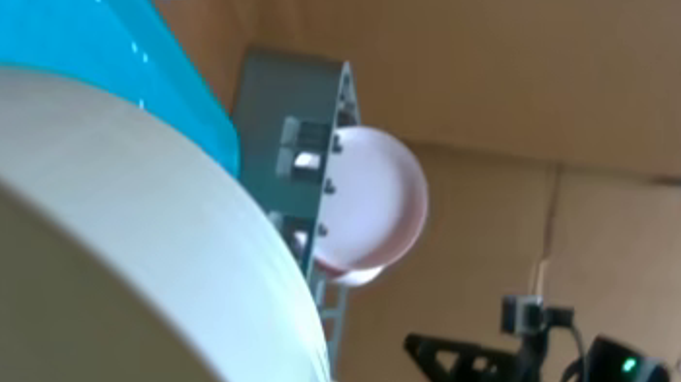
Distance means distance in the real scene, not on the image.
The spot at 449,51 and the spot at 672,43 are 11.1 inches apart.
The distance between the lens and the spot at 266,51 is 25.6 inches.
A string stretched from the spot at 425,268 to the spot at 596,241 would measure 13.0 inches.
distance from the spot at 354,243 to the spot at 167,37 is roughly 18.9 inches
